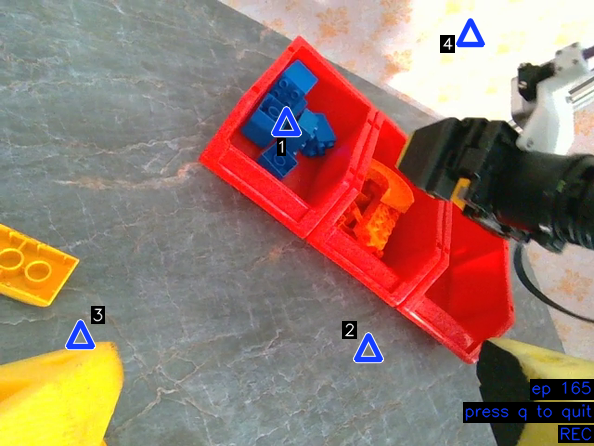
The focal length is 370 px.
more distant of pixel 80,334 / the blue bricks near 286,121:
The blue bricks near 286,121
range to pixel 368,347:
36.6 centimeters
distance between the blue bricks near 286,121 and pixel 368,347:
24.2 centimeters
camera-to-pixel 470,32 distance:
58.2 centimeters
